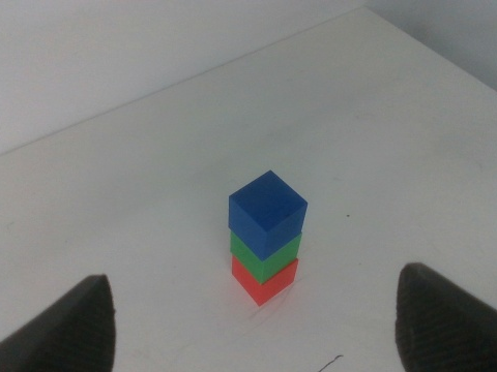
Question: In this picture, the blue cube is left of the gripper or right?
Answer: right

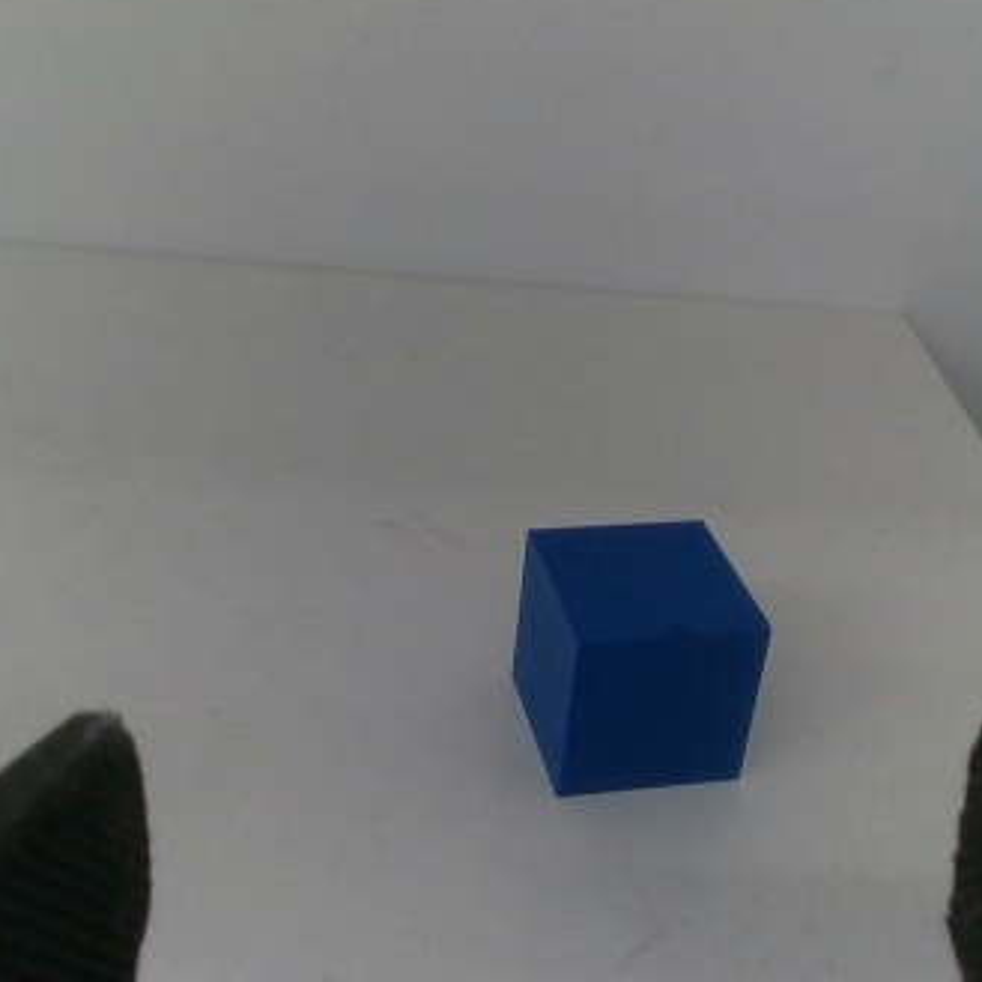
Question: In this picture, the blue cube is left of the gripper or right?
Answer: right

